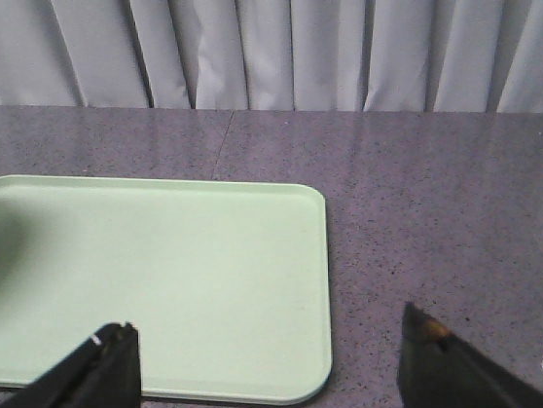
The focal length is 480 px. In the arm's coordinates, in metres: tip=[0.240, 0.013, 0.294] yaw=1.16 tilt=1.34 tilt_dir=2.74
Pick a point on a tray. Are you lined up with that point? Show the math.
Tray: pixel (213, 267)
Spot straight below the gripper: below the picture
Gap right in the picture ≈ -0.053 m
Gap up in the picture ≈ 0.250 m
Picture right, in the arm's axes = (cos(yaw), sin(yaw)) = (cos(1.16), sin(1.16)) = (0.399, 0.917)
Picture up, in the arm's axes = (-sin(yaw), cos(yaw)) = (-0.917, 0.399)
Move = gap right × picture right + gap up × picture up = -0.053 × (0.399, 0.917) + 0.250 × (-0.917, 0.399) = (-0.250, 0.051) m
Goal = tip + move = (0.240, 0.013) + (-0.250, 0.051) = (-0.010, 0.064) m
Distance to move = √((-0.250)² + 0.051²) = 0.255 m
Lined up (within 0.02 m)? 0.255 ≥ 0.02, so no
